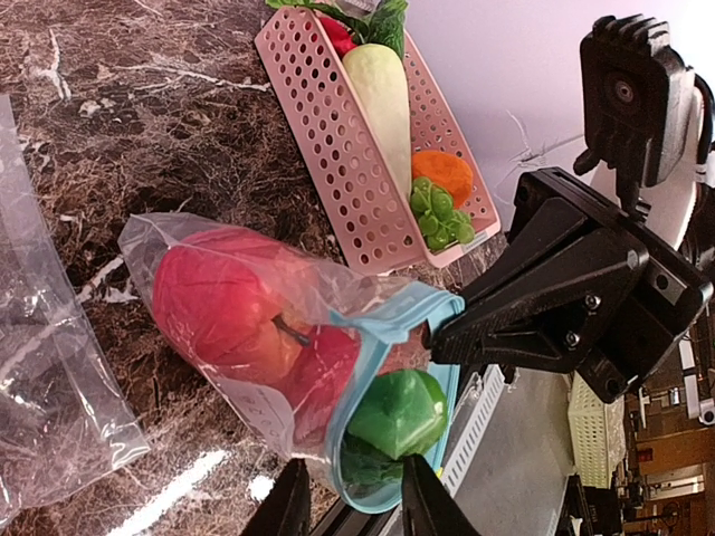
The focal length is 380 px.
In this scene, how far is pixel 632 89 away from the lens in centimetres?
8.4

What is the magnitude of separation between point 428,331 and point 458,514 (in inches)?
2.64

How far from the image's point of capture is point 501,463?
436 mm

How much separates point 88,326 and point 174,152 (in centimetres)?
13.5

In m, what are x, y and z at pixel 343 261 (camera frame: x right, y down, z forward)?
(-0.004, -0.007, 0.338)

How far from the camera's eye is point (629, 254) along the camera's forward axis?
0.366 feet

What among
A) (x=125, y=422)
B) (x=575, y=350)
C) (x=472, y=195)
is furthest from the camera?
(x=472, y=195)

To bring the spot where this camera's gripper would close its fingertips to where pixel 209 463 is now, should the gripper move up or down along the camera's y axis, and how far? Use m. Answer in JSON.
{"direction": "down", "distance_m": 0.062}

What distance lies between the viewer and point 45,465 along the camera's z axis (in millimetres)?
131

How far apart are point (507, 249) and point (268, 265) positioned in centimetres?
8.6

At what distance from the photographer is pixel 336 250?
1.099ft

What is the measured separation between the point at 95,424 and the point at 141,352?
50 millimetres

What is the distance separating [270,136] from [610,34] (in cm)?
28.3

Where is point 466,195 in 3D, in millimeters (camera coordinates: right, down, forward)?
(132, -82, 410)

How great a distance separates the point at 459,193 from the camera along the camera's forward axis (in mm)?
400

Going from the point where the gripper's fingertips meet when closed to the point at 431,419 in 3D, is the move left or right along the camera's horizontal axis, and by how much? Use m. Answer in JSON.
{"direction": "right", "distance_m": 0.023}

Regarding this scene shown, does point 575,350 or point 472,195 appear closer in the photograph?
point 575,350

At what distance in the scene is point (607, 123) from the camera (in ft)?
0.337

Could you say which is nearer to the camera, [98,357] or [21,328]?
[21,328]

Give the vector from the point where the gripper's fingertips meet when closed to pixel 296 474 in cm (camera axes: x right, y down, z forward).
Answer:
(-1.4, -0.6, -1.2)

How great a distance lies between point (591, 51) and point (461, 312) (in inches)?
3.83

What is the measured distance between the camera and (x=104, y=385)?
16.9cm

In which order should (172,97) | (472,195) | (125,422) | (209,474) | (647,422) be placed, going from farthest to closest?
(647,422) > (472,195) > (172,97) > (209,474) > (125,422)

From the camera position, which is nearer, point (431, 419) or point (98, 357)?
point (431, 419)

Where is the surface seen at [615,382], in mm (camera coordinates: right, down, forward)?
(115, 49, 132)

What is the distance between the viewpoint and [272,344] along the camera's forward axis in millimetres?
114

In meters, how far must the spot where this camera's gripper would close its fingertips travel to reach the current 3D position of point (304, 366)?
0.033
